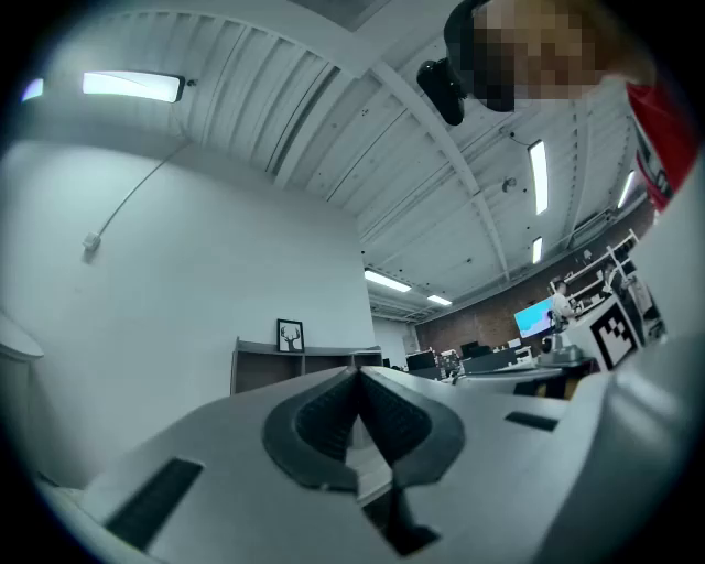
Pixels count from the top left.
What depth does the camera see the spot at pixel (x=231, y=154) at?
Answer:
It's about 1.14 metres away.
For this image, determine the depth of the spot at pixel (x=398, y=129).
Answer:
That's 1.16 metres.
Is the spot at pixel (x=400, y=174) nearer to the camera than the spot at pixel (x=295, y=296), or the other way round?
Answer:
the spot at pixel (x=295, y=296)
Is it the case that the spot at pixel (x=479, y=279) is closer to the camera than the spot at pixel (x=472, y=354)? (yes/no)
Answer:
No.
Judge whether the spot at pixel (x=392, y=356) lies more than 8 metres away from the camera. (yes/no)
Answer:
No.
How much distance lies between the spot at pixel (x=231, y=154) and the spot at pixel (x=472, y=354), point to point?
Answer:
4.89 metres
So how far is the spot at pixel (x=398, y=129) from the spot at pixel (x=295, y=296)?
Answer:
About 1.67 metres.
